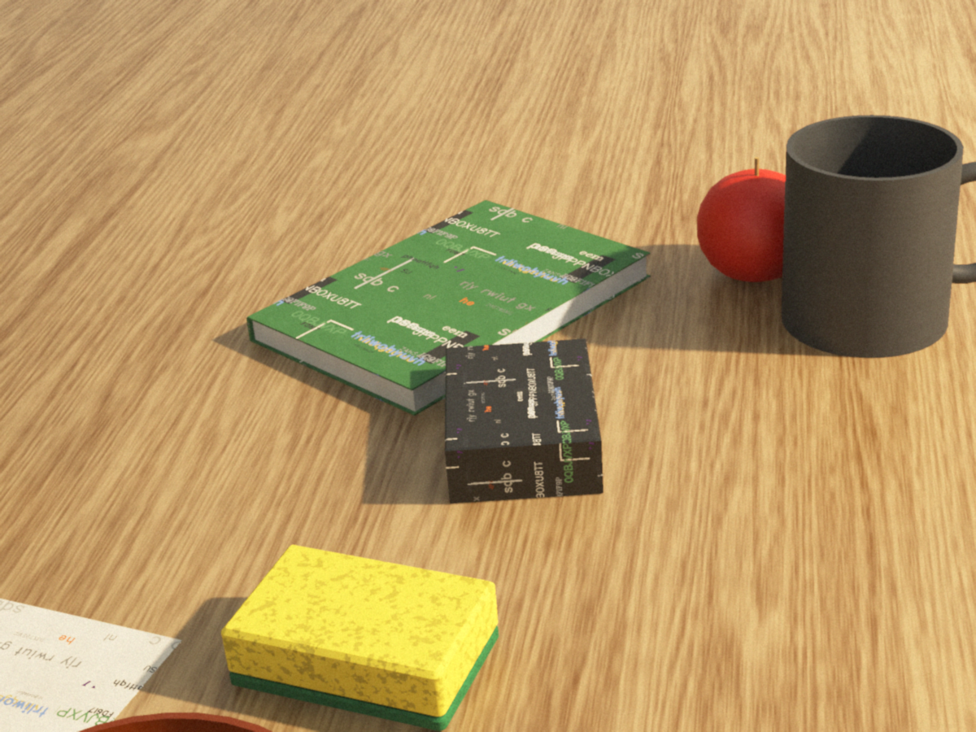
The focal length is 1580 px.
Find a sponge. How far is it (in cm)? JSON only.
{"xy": [363, 636], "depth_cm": 58.6}
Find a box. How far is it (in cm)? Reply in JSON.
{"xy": [521, 422], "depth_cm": 70.6}
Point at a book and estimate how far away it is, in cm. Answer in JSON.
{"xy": [446, 300], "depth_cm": 84.5}
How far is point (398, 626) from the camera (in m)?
0.589
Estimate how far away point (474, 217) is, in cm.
93.6
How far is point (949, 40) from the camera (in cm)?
119.8
